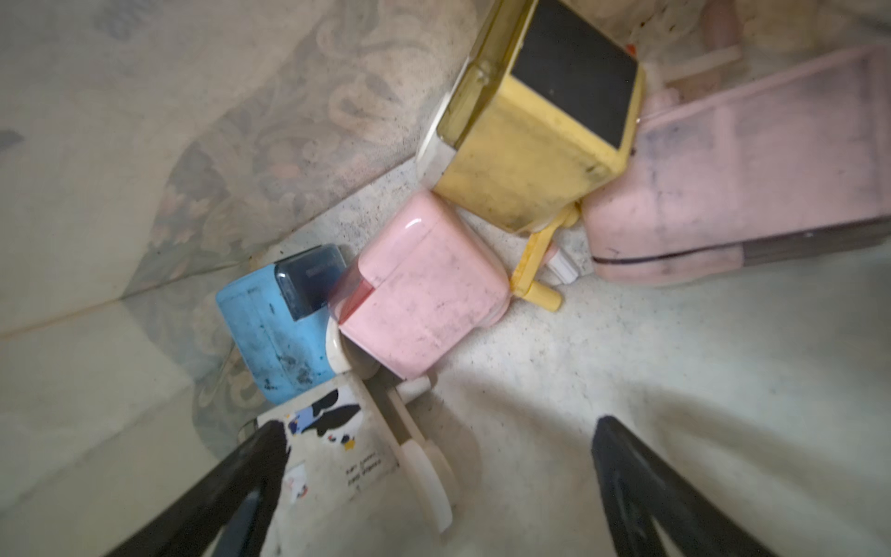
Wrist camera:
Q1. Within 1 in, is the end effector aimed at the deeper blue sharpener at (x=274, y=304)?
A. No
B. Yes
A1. A

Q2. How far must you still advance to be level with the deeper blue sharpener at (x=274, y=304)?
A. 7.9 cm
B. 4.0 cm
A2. A

